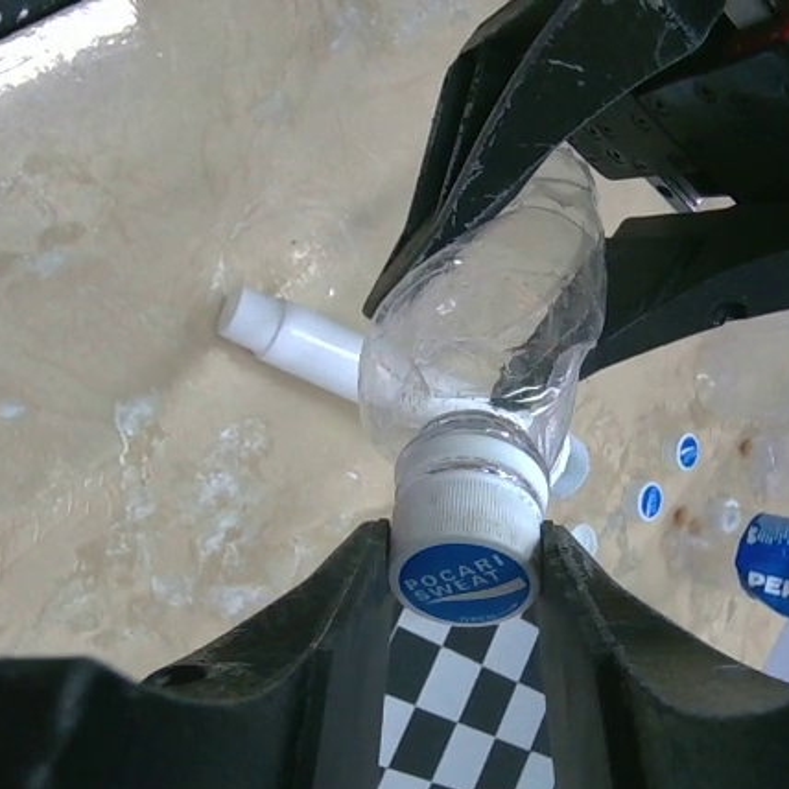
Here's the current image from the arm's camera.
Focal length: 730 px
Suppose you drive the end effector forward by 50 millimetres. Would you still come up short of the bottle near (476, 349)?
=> no
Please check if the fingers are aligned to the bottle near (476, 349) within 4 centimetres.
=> yes
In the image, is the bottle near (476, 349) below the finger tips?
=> no
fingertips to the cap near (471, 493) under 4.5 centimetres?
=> yes
